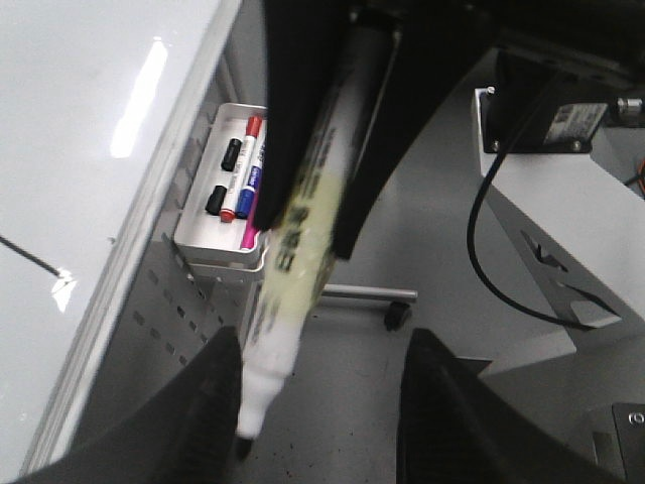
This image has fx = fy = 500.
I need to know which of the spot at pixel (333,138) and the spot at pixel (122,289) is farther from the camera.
The spot at pixel (122,289)
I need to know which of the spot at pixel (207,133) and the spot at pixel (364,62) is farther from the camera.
The spot at pixel (207,133)
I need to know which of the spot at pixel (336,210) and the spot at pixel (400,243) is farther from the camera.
The spot at pixel (400,243)
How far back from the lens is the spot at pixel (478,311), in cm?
120.0 centimeters
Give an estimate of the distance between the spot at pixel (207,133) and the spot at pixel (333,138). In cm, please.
46.2 centimeters
